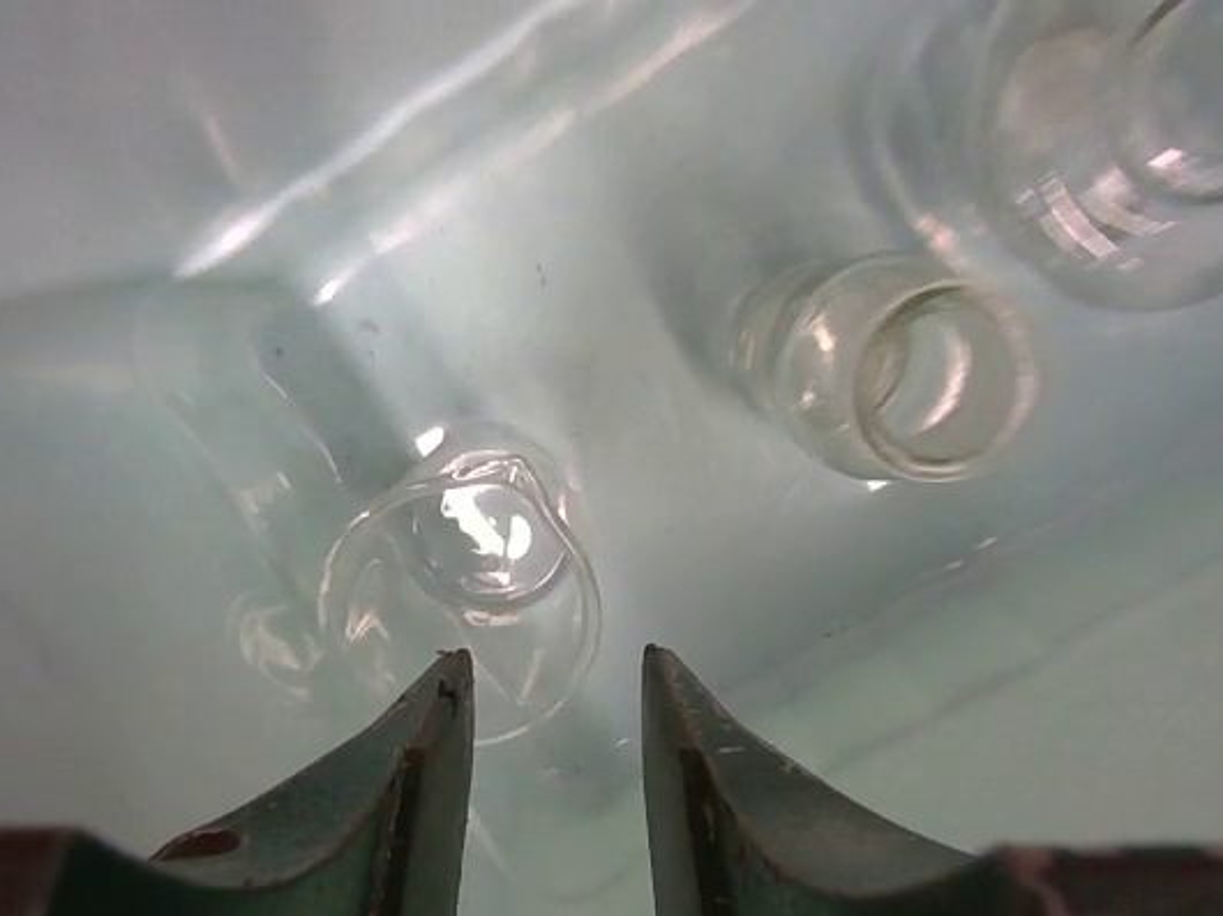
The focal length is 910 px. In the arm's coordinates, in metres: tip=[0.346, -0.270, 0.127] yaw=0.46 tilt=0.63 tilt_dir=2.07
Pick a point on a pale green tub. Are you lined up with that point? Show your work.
Pale green tub: pixel (47, 208)
Where the gripper would land if lowered straight down: (570, 543)
Offset right in the picture ≈ -0.074 m
Offset up in the picture ≈ 0.074 m
Picture right, in the arm's axes = (cos(yaw), sin(yaw)) = (cos(0.46), sin(0.46)) = (0.896, 0.444)
Picture up, in the arm's axes = (-sin(yaw), cos(yaw)) = (-0.444, 0.896)
Move = offset right × picture right + offset up × picture up = -0.074 × (0.896, 0.444) + 0.074 × (-0.444, 0.896) = (-0.099, 0.033) m
Goal = tip + move = (0.346, -0.270) + (-0.099, 0.033) = (0.247, -0.237) m
Length of the move = √((-0.099)² + 0.033²) = 0.104 m
Lined up (within 0.02 m)? 0.104 ≥ 0.02, so no
